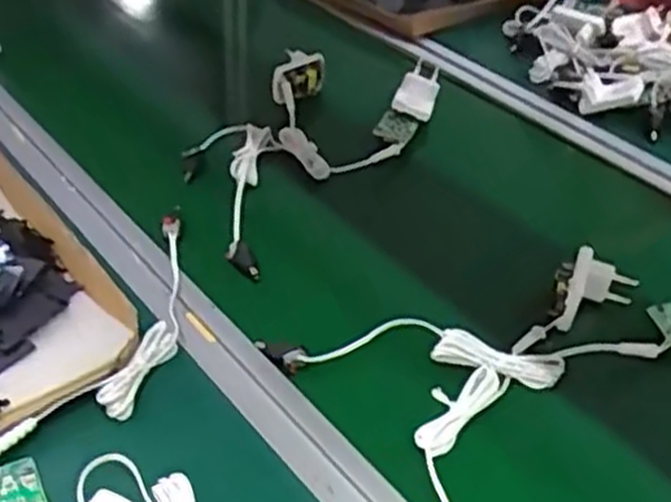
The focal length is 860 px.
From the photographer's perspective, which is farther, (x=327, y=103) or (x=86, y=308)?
(x=327, y=103)

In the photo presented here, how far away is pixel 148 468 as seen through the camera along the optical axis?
0.494 metres

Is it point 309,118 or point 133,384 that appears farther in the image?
point 309,118

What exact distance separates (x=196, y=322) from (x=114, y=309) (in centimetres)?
5.8

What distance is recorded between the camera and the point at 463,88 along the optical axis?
2.886 ft

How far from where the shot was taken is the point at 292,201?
740 millimetres

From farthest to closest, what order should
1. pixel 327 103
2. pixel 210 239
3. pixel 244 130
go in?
pixel 327 103, pixel 244 130, pixel 210 239

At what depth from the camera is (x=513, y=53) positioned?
3.323 feet

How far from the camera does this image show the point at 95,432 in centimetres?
51.5

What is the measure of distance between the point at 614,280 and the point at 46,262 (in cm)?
41.3

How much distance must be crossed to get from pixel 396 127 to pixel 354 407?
1.124 feet

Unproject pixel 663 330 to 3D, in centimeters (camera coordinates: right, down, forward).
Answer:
(23.0, 5.6, 60.4)

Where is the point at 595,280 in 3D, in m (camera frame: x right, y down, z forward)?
(0.187, 0.022, 0.621)

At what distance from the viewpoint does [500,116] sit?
894 millimetres

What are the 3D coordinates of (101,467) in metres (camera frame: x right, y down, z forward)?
(-0.131, 0.122, 0.482)

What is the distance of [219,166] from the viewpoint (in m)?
0.771

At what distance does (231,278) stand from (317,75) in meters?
0.312

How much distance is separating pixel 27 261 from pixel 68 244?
33 mm

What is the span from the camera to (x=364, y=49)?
961 mm

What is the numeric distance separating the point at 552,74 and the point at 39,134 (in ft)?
1.744

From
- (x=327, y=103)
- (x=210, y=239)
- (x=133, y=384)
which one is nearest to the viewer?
(x=133, y=384)

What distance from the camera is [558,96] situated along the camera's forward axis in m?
0.927
